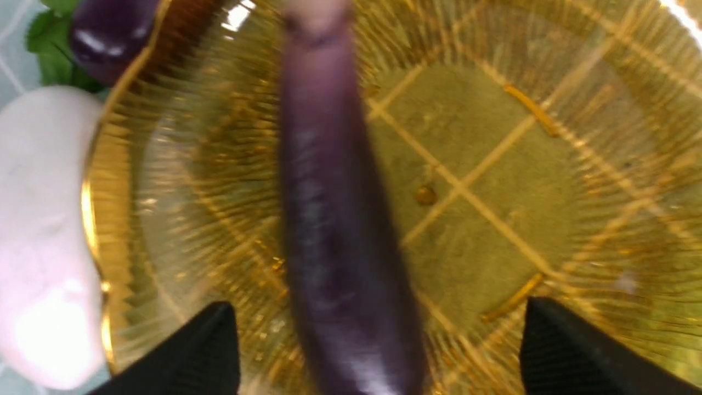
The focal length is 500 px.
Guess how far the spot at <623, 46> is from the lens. 176 millimetres
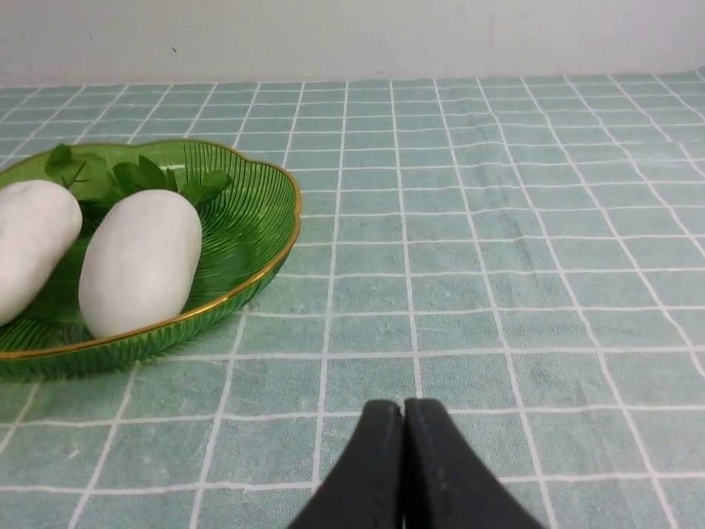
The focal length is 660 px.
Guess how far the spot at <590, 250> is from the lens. 428 millimetres
